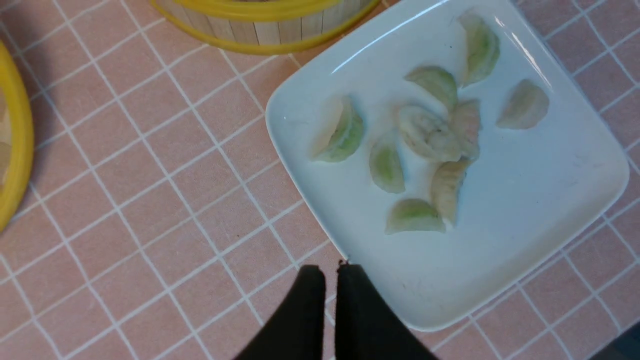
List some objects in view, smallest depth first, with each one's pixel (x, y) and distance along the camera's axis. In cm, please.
- yellow-rimmed bamboo steamer: [276, 26]; 33.9 cm
- yellow-rimmed bamboo steamer: [16, 132]; 34.5 cm
- green dumpling: [347, 136]; 35.6 cm
- green dumpling: [412, 214]; 35.9 cm
- green dumpling: [386, 169]; 36.1 cm
- green dumpling: [437, 81]; 37.0 cm
- green dumpling: [483, 45]; 37.1 cm
- white square plate: [528, 193]; 37.5 cm

